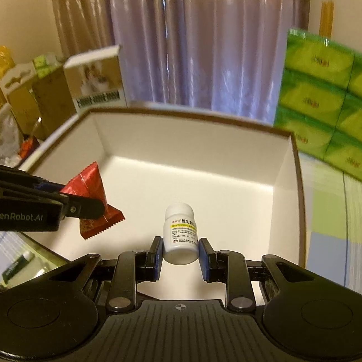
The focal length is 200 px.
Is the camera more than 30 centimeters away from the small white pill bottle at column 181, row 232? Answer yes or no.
No
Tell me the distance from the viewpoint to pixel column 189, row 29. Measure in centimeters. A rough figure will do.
~103 centimeters
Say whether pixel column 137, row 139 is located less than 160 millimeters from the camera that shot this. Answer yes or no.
No
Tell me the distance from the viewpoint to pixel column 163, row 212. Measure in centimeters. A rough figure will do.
~32 centimeters
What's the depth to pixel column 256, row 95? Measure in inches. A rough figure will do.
~47 inches
